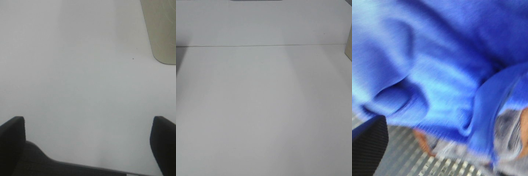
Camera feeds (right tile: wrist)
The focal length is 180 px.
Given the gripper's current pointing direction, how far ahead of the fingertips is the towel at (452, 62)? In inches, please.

1.8

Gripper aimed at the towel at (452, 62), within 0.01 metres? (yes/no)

no

